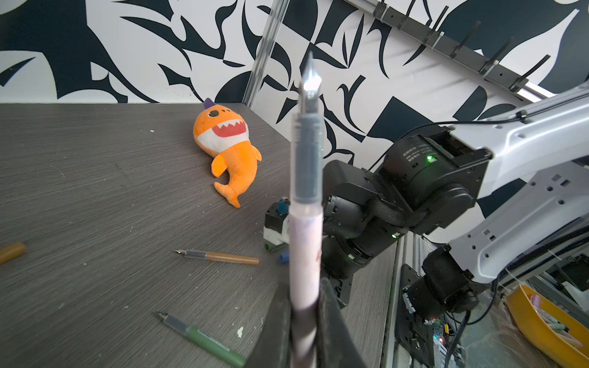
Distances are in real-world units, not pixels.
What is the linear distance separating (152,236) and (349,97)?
62.9 centimetres

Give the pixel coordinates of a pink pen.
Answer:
(304, 242)

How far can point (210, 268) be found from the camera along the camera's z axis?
0.301 metres

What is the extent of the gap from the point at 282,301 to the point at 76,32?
0.602 metres

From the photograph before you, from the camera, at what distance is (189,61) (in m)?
0.588

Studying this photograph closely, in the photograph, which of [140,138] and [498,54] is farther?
[498,54]

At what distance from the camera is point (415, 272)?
0.505 m

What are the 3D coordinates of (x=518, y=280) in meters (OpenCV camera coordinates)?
(0.622, 0.283, 0.591)

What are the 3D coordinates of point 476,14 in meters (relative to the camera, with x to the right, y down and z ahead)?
(0.414, -0.359, 0.488)

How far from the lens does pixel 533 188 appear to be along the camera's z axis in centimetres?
28.5

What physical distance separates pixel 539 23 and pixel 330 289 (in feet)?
2.359

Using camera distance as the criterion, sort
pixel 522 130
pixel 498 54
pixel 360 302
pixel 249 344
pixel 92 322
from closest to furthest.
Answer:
pixel 522 130, pixel 92 322, pixel 249 344, pixel 360 302, pixel 498 54

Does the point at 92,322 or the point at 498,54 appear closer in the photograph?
the point at 92,322

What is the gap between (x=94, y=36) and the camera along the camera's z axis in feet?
1.344

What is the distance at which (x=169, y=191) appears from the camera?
36.5 cm

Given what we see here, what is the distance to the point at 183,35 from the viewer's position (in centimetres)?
53.9

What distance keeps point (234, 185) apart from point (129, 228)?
0.561 feet

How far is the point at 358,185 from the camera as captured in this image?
0.607ft
